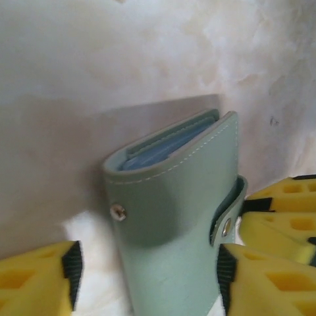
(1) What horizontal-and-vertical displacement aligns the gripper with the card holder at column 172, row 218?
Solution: right by 8 mm, up by 10 mm
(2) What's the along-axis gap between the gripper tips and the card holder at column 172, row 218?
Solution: 8 mm
